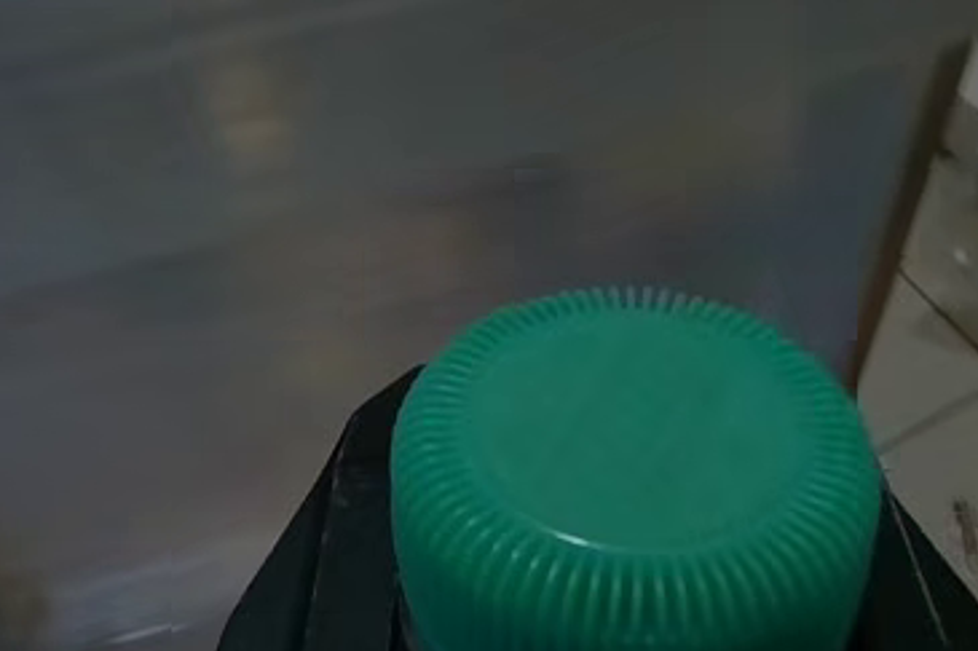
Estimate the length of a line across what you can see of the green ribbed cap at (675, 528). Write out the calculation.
Actual span: about 2.8 cm
Endpoints: (394, 538), (873, 522)
Apparent span = sqrt((873 - 394)^2 + (538 - 522)^2) = 479 px
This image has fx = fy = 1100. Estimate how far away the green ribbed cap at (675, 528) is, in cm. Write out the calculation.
Depth = focal length * actual span / apparent span = 1100 * 2.8 / 479 = 6.4 cm
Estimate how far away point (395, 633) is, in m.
0.070
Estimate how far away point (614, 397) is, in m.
0.069
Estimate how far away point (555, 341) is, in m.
0.074
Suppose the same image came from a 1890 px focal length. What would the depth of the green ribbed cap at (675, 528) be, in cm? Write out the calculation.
Depth = focal length * actual span / apparent span = 1890 * 2.8 / 479 = 11.0 cm
